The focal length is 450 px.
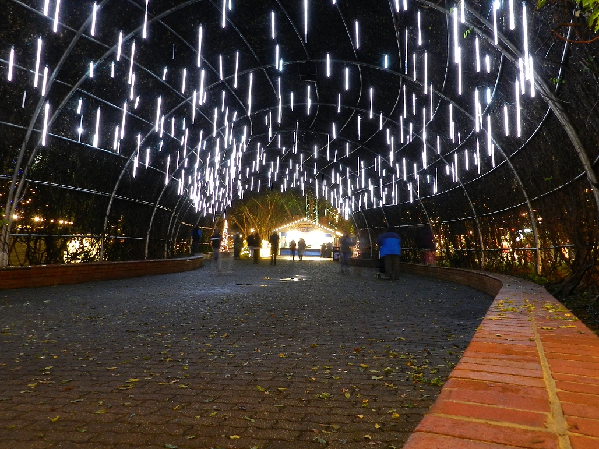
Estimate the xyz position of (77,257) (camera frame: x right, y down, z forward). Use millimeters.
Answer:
(-6870, 1003, 13706)

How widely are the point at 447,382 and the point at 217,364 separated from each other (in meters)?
2.82

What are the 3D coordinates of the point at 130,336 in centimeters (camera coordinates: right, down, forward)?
(-216, 143, 570)

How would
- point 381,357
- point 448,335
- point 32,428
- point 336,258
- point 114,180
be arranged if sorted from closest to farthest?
1. point 32,428
2. point 381,357
3. point 448,335
4. point 114,180
5. point 336,258

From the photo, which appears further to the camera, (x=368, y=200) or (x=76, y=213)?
(x=368, y=200)

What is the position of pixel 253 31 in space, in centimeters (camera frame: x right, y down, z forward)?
(-145, -614, 1401)

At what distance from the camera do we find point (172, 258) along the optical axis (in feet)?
68.0

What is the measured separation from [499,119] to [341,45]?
20.2ft

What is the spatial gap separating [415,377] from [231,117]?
1742 centimetres

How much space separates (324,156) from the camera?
3022cm

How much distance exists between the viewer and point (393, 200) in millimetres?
23807

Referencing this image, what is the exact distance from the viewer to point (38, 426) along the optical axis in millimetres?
2785

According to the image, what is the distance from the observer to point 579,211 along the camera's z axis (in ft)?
27.7

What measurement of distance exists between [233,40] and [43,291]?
9198 mm

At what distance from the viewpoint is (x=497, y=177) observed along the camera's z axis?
12.8 metres

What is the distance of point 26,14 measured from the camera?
9.33m

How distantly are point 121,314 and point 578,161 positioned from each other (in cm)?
855

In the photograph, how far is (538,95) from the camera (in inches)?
343

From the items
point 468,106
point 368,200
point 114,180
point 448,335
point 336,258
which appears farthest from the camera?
point 336,258

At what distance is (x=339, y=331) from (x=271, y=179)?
114 feet

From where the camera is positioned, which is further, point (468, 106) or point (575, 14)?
point (468, 106)

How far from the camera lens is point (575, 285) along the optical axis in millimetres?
8280

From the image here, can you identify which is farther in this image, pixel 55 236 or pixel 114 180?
pixel 114 180
